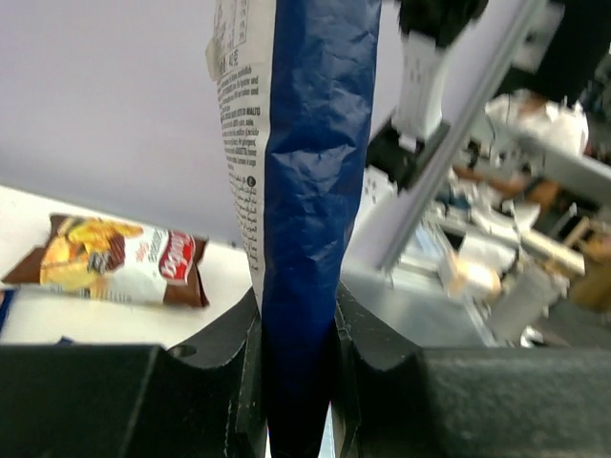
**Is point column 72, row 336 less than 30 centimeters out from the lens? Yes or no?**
No

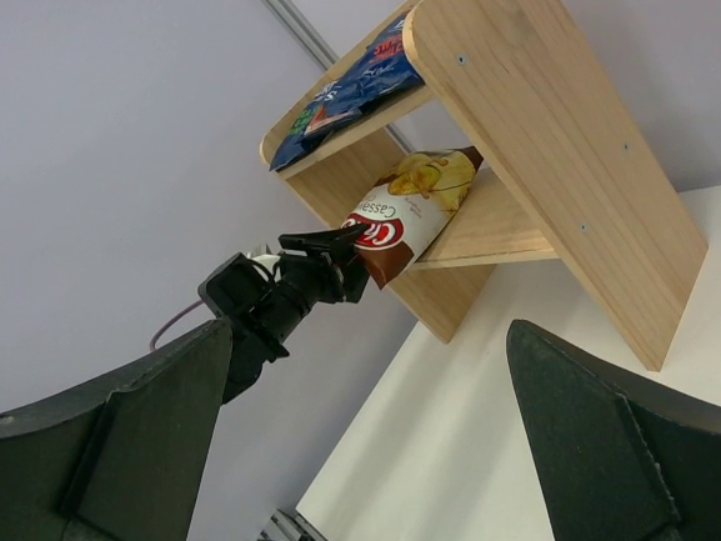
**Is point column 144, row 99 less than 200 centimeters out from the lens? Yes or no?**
Yes

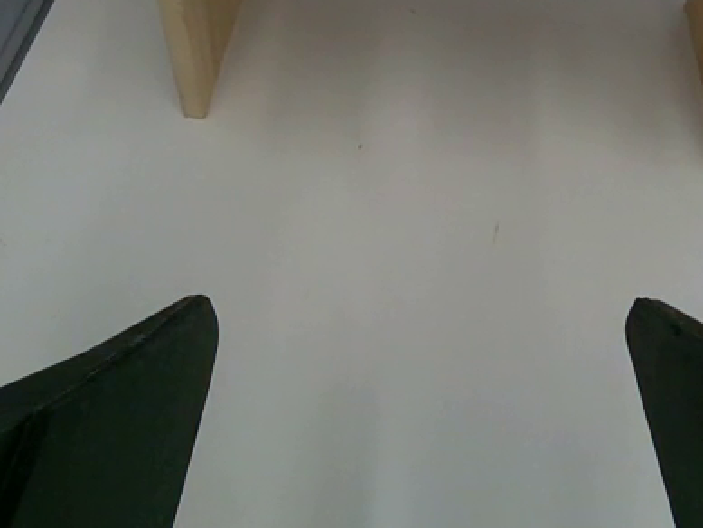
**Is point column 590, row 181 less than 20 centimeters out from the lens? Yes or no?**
No

